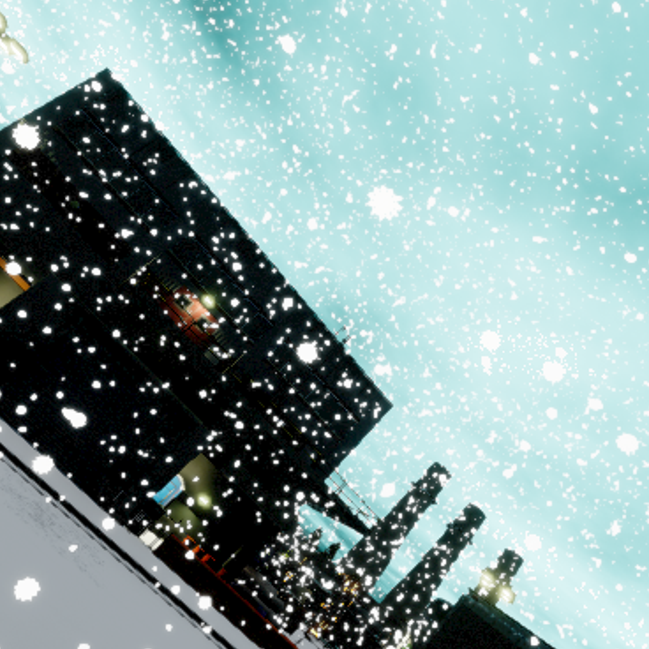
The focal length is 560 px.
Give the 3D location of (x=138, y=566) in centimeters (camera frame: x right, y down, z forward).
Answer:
(-601, 805, 1870)

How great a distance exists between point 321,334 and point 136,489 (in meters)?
15.6

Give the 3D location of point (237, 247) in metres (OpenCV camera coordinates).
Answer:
(-4.88, -4.28, 34.27)

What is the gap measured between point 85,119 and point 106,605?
26.9 metres

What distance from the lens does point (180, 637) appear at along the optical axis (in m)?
15.9

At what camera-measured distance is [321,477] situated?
34131 mm

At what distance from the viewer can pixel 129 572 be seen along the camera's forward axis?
18.1 metres

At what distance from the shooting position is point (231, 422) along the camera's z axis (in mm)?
32890

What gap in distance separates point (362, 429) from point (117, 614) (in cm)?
2350

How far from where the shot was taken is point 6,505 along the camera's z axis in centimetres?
1377

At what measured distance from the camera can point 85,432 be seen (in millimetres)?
23206

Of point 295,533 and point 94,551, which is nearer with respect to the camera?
point 94,551

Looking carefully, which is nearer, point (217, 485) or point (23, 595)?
point (23, 595)

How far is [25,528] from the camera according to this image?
13.4 m

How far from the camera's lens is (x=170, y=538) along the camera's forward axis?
916 inches

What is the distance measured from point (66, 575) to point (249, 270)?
921 inches

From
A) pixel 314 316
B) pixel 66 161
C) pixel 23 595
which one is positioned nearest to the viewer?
pixel 23 595

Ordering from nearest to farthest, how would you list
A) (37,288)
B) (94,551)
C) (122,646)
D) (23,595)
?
1. (23,595)
2. (122,646)
3. (94,551)
4. (37,288)

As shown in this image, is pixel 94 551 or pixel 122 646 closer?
pixel 122 646

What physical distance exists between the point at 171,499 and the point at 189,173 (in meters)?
18.3

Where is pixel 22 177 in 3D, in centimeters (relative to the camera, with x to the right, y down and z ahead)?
(-1487, -713, 3087)

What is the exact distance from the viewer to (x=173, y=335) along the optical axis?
3214 cm

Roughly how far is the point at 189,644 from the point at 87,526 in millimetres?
5116
